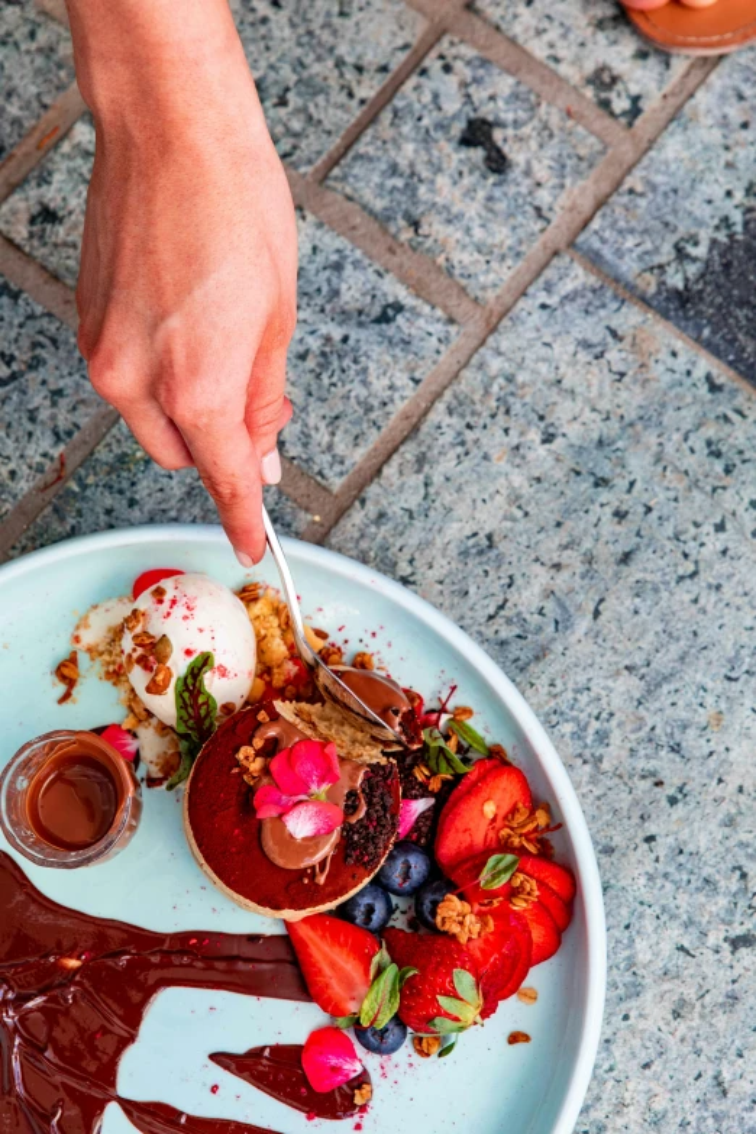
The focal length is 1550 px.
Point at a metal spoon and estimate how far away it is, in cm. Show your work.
Pixel: (315, 661)
Endpoints: (262, 510), (393, 745)
Size in pixels = √((393 − 262)² + (745 − 510)²) = 269 px
Physical size ≈ 10.6 cm
Distance from the camera = focal length × physical size ÷ size in pixels = 1550 × 10.6 ÷ 269 = 61.1 cm
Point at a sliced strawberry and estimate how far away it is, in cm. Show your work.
Pixel: (474, 819)
Endpoints: (439, 863), (519, 769)
Size in pixels = √((519 − 439)² + (863 − 769)²) = 123 px
Physical size ≈ 4.9 cm
Distance from the camera = focal length × physical size ÷ size in pixels = 1550 × 4.9 ÷ 123 = 61.7 cm
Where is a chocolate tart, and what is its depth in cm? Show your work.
Pixel: (242, 829)
Endpoints: (184, 797), (378, 869)
Size in pixels = √((378 − 184)² + (869 − 797)²) = 207 px
Physical size ≈ 8.1 cm
Distance from the camera = focal length × physical size ÷ size in pixels = 1550 × 8.1 ÷ 207 = 60.7 cm
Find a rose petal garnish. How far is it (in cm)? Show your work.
Pixel: (329, 1059)
Endpoints: (329, 1029), (329, 1089)
Size in pixels = 1089 − 1029 = 60 px
Physical size ≈ 2.4 cm
Distance from the camera = focal length × physical size ÷ size in pixels = 1550 × 2.4 ÷ 60 = 62.0 cm
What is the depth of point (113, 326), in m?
0.503
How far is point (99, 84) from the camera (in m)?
0.486
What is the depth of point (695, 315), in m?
0.700
